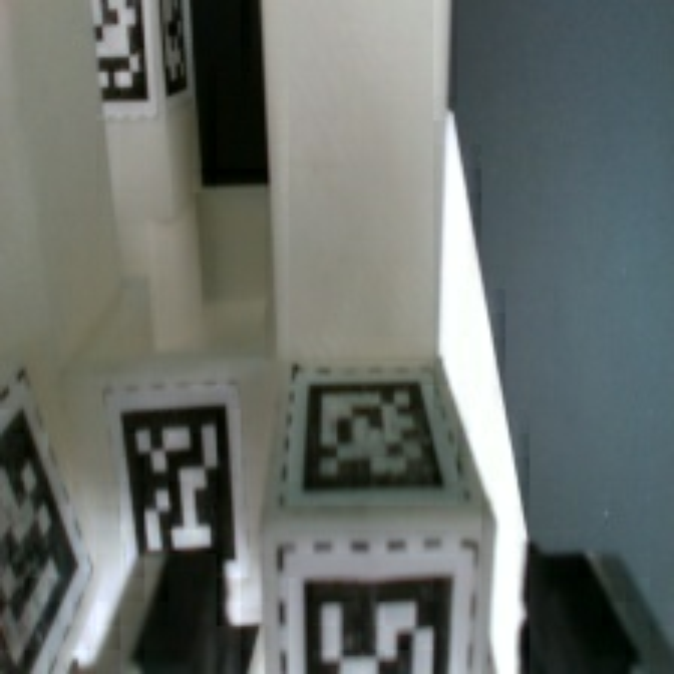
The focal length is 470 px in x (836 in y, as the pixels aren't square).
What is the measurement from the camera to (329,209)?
83 millimetres

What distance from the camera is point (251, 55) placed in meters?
0.175

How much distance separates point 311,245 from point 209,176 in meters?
0.109

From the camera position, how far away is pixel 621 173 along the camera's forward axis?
18.6 centimetres

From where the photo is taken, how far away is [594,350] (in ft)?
0.657

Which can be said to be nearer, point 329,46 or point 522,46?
point 329,46

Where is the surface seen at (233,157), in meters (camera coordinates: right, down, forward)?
(-0.041, -0.037, 0.181)

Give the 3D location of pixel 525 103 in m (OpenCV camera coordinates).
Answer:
(0.069, -0.048, 0.179)

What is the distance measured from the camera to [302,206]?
0.083 m

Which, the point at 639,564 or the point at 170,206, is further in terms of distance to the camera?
the point at 639,564

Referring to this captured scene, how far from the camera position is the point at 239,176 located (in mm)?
182

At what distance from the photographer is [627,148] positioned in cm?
18.4

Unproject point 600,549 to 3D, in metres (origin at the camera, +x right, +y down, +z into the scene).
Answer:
(0.119, 0.056, 0.220)

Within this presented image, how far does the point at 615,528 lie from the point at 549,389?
5.4 cm

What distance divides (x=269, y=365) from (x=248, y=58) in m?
0.105

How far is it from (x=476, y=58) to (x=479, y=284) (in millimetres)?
50

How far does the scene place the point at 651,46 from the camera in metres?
0.177

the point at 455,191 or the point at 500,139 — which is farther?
the point at 500,139

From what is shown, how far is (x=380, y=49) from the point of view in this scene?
7.8cm

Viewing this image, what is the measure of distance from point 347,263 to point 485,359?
0.317 ft

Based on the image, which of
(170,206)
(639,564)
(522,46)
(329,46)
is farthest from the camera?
(639,564)

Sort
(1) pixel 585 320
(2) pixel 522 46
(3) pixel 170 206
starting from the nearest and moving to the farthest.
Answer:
(3) pixel 170 206 < (2) pixel 522 46 < (1) pixel 585 320

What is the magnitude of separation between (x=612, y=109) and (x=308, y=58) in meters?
0.151
